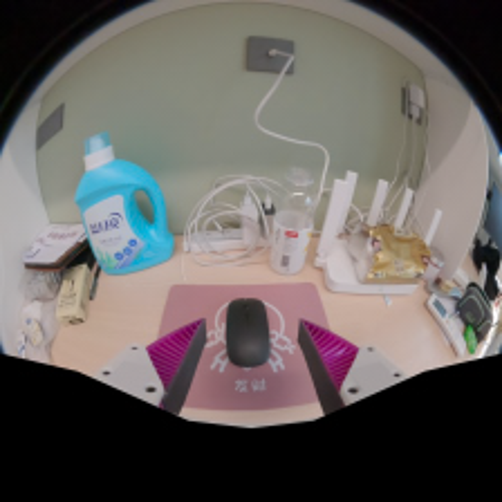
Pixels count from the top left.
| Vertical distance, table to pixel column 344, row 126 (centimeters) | 26.6 |
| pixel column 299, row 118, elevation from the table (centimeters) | 26.4 |
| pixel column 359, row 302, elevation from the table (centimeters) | 0.0 |
